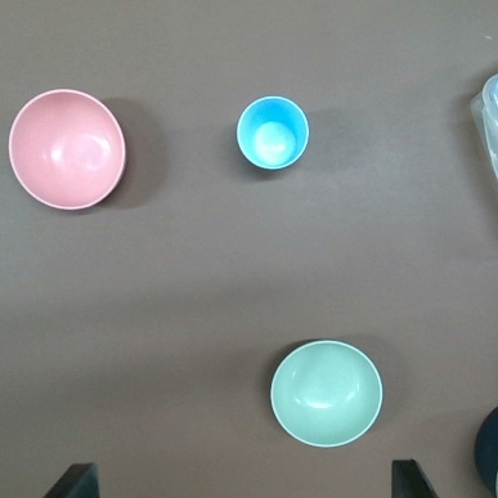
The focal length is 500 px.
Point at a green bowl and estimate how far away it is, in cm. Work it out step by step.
Location: (327, 393)
Endpoints: (270, 393), (382, 393)
Size in the image = 382 - 270 = 112 px
Real size ~ 13.9 cm
Depth = focal length * real size / size in the image = 500 * 13.9 / 112 = 62.1 cm
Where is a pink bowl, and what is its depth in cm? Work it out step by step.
Location: (66, 149)
Endpoints: (67, 89), (67, 209)
Size in the image = 209 - 89 = 120 px
Real size ~ 13.7 cm
Depth = focal length * real size / size in the image = 500 * 13.7 / 120 = 57.1 cm
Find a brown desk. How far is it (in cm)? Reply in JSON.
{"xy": [252, 272], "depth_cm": 63.9}
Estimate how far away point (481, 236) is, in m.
0.629
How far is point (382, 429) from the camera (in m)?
0.667
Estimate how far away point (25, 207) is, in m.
0.631
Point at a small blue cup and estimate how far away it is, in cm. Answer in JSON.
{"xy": [273, 133], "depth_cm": 60.7}
